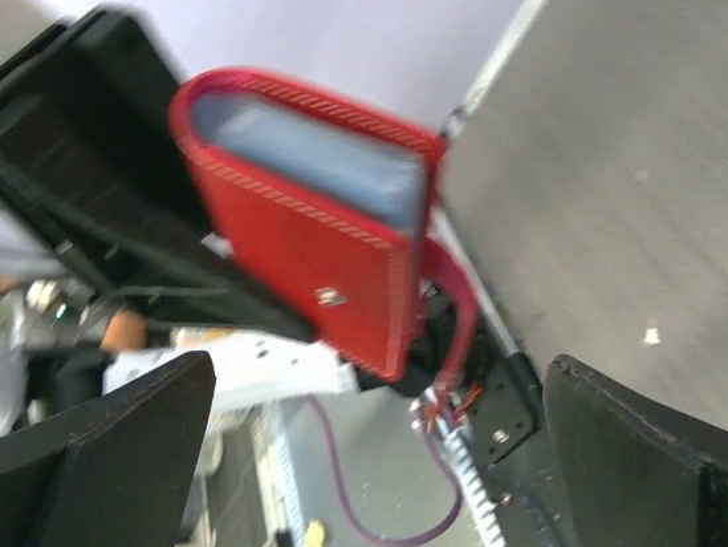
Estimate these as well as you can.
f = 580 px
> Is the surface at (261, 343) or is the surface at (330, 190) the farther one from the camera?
surface at (261, 343)
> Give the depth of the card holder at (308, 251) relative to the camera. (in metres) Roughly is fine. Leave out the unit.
0.16
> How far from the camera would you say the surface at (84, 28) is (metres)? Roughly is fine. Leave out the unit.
0.19
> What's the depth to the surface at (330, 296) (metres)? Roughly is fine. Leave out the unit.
0.18
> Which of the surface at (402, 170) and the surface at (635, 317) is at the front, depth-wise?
surface at (402, 170)
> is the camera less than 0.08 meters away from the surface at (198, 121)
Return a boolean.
false
